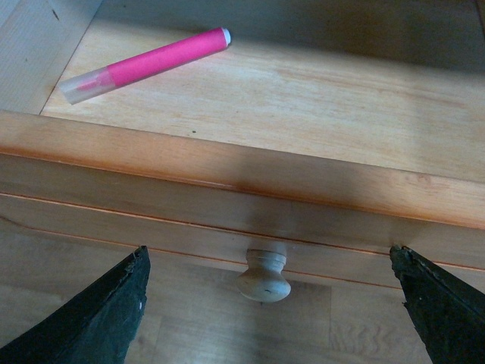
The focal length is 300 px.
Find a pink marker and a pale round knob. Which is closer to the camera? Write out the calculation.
Pink marker: at (100, 81), depth ≈ 20.0 cm
Pale round knob: at (261, 283), depth ≈ 11.4 cm
Depths: 11.4 < 20.0
Closer to the camera: pale round knob
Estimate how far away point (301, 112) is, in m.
0.207
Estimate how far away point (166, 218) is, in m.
0.108
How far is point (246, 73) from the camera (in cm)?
21.9
